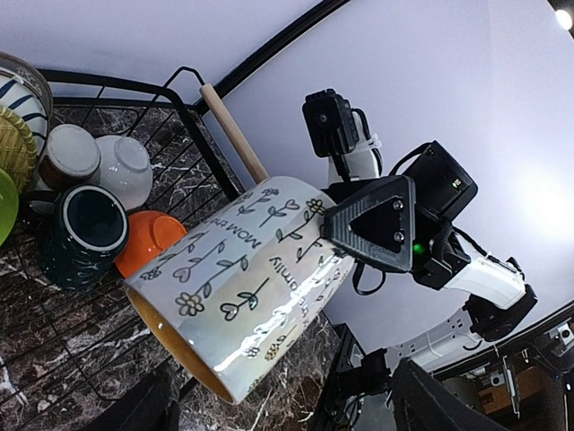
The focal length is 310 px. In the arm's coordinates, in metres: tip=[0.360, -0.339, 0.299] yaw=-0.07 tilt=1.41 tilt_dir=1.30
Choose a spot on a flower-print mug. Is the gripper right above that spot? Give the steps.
Flower-print mug: pixel (228, 296)
Where the gripper would land: (62, 414)
Offset right in the picture ≈ -0.011 m (measured in the arm's xy plane; from this camera angle, the point appears right of the landing spot)
Offset up in the picture ≈ 0.039 m
Picture right, in the arm's axes = (cos(yaw), sin(yaw)) = (cos(-0.07), sin(-0.07)) = (0.998, -0.070)
Picture up, in the arm's axes = (-sin(yaw), cos(yaw)) = (0.070, 0.998)
Move = offset right × picture right + offset up × picture up = -0.011 × (0.998, -0.070) + 0.039 × (0.070, 0.998) = (-0.008, 0.040) m
Goal = tip + move = (0.360, -0.339) + (-0.008, 0.040) = (0.352, -0.299) m
Distance to move = √((-0.008)² + 0.040²) = 0.041 m
Lined up (within 0.02 m)? 0.041 ≥ 0.02, so no
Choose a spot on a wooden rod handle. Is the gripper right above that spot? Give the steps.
Wooden rod handle: pixel (224, 117)
Where the gripper would land: (62, 414)
Offset right in the picture ≈ -0.019 m (measured in the arm's xy plane; from this camera angle, the point appears right of the landing spot)
Offset up in the picture ≈ 0.337 m
Picture right, in the arm's axes = (cos(yaw), sin(yaw)) = (cos(-0.07), sin(-0.07)) = (0.998, -0.070)
Picture up, in the arm's axes = (-sin(yaw), cos(yaw)) = (0.070, 0.998)
Move = offset right × picture right + offset up × picture up = -0.019 × (0.998, -0.070) + 0.337 × (0.070, 0.998) = (0.005, 0.338) m
Goal = tip + move = (0.360, -0.339) + (0.005, 0.338) = (0.365, -0.001) m
Distance to move = √(0.005² + 0.338²) = 0.338 m
Lined up (within 0.02 m)? 0.338 ≥ 0.02, so no
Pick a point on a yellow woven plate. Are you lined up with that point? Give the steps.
Yellow woven plate: pixel (16, 141)
Where the gripper would land: (62, 414)
Offset right in the picture ≈ -0.169 m
Offset up in the picture ≈ 0.147 m
Picture right, in the arm's axes = (cos(yaw), sin(yaw)) = (cos(-0.07), sin(-0.07)) = (0.998, -0.070)
Picture up, in the arm's axes = (-sin(yaw), cos(yaw)) = (0.070, 0.998)
Move = offset right × picture right + offset up × picture up = -0.169 × (0.998, -0.070) + 0.147 × (0.070, 0.998) = (-0.158, 0.159) m
Goal = tip + move = (0.360, -0.339) + (-0.158, 0.159) = (0.202, -0.180) m
Distance to move = √((-0.158)² + 0.159²) = 0.224 m
Lined up (within 0.02 m)? 0.224 ≥ 0.02, so no
